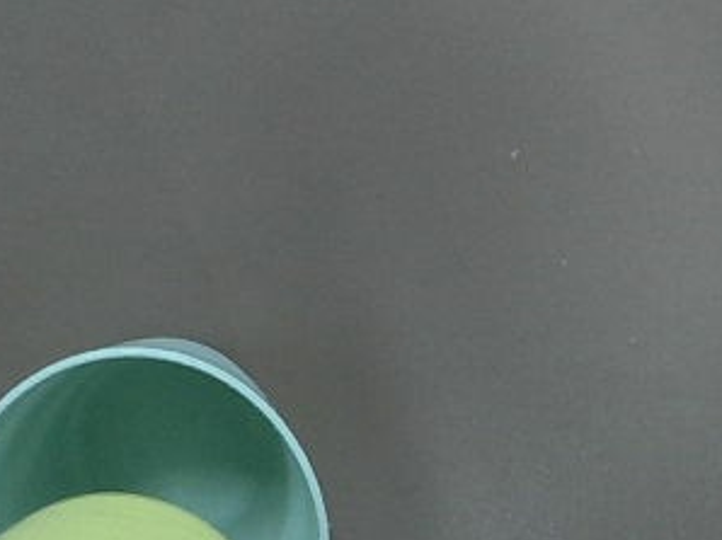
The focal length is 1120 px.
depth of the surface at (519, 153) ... 12 inches.
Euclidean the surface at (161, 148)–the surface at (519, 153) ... 4 inches.
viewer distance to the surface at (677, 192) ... 12 inches.
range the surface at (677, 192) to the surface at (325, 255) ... 4 inches.
